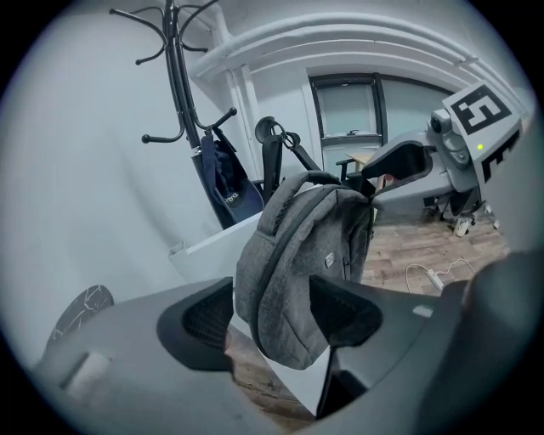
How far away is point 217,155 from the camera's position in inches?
12.90

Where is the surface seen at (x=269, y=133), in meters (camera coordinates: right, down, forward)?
(-0.020, -0.575, 0.810)

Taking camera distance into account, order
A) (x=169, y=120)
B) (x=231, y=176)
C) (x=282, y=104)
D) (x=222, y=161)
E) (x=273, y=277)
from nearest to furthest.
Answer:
(x=273, y=277), (x=222, y=161), (x=231, y=176), (x=169, y=120), (x=282, y=104)

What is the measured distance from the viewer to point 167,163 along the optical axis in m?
0.83

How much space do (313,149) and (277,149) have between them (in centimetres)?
84.9

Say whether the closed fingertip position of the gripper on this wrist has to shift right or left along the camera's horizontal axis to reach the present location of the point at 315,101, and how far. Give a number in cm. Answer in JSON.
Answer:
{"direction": "right", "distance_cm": 58.6}

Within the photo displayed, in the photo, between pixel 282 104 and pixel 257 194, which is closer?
pixel 257 194

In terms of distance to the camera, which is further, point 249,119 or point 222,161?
point 249,119

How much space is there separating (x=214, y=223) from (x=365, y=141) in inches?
89.97

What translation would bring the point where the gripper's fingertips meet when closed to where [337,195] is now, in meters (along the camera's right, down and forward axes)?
(0.077, -0.079, 0.043)

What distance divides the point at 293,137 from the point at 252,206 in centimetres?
92.5

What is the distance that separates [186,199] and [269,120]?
94.2cm

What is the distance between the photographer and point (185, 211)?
1011 mm

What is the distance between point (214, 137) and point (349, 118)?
2010 mm

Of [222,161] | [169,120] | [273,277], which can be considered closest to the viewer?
[273,277]

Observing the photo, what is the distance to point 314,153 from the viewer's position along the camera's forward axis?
1507mm

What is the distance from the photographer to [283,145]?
1530mm

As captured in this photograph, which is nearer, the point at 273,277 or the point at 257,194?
the point at 273,277

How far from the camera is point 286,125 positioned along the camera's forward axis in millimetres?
1410

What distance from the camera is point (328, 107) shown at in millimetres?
1397

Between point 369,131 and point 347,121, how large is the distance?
1.180ft

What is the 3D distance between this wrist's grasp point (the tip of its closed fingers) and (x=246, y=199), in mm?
353

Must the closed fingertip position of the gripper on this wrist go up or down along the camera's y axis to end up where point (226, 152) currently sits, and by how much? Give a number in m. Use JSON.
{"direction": "up", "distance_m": 0.247}

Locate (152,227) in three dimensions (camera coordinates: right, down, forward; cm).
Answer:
(-86.0, 8.5, 72.5)

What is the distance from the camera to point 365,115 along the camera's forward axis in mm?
1286

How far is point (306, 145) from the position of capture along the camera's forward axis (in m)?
1.48

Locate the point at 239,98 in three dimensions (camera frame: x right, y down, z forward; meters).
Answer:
(-0.384, -1.377, 1.175)
